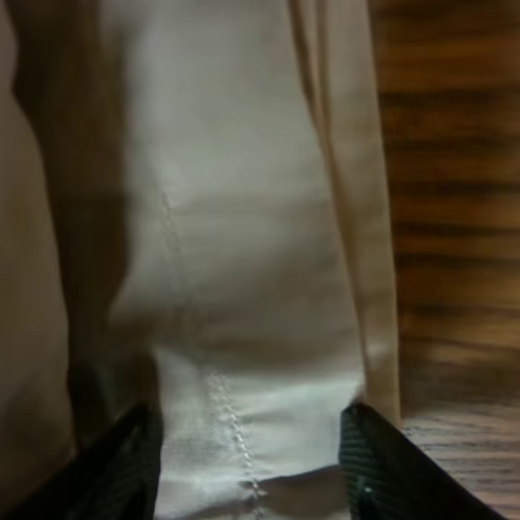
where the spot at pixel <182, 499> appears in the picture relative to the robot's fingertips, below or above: below
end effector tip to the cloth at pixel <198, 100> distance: 6.4 cm
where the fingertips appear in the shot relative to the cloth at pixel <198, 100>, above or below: below
